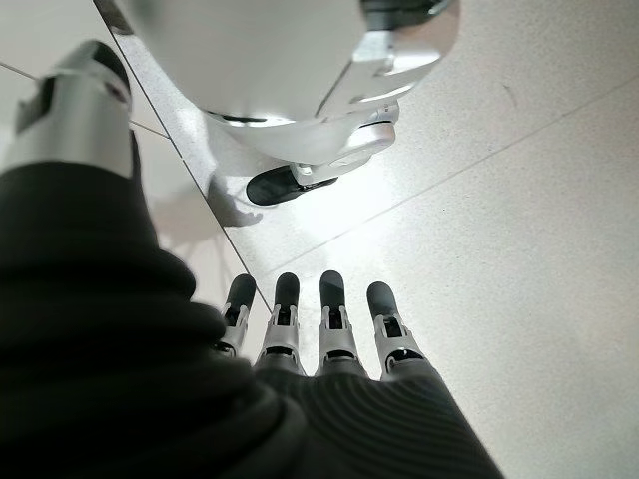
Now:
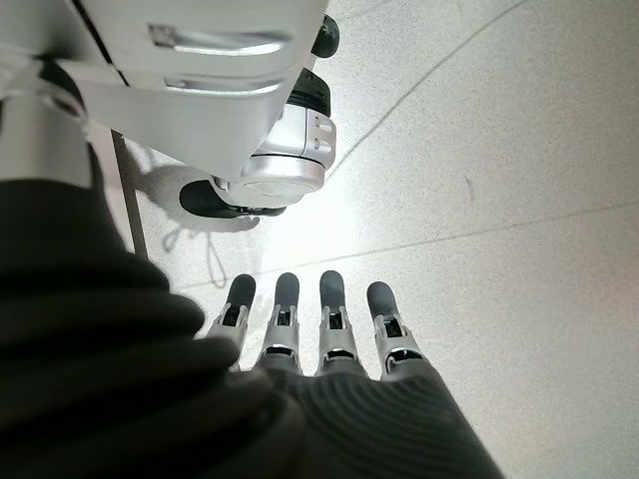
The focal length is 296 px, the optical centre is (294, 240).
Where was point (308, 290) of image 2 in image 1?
[381, 239]
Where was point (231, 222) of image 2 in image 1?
[296, 201]
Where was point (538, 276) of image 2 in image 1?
[600, 158]
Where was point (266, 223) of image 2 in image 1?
[326, 192]
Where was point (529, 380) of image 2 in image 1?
[614, 259]
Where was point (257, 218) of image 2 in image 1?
[317, 190]
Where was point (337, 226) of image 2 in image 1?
[391, 173]
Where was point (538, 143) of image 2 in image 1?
[566, 26]
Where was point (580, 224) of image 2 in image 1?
[628, 93]
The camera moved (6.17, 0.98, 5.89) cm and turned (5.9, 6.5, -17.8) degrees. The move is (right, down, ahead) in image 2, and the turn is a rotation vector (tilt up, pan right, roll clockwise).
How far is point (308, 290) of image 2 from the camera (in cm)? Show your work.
Same point in image 1: (381, 239)
Lens distortion: small
Corrected for the turn = (381, 239) rotated by (-5.9, -6.5, 17.8) degrees = (338, 290)
Disparity in x = 338 - 308 = 30 px
Pixels from centre = 338 - 294 = 44 px
Depth = (focal length * move right - pixels from centre * move ahead) / disparity = (296 * 6.17 - 44 * 5.89) / 30 = (1826.32 - 259.16) / 30 = 1567.16 / 30 = 52.2 cm
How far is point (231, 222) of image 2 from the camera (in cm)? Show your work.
Same point in image 1: (296, 201)
Lens distortion: small
Corrected for the turn = (296, 201) rotated by (-5.9, -6.5, 17.8) degrees = (270, 228)
Disparity in x = 270 - 231 = 39 px
Pixels from centre = 270 - 294 = -24 px
Depth = (focal length * move right - pixels from centre * move ahead) / disparity = (296 * 6.17 - (-24) * 5.89) / 39 = (1826.32 - (-141.36)) / 39 = 1967.68 / 39 = 50.5 cm
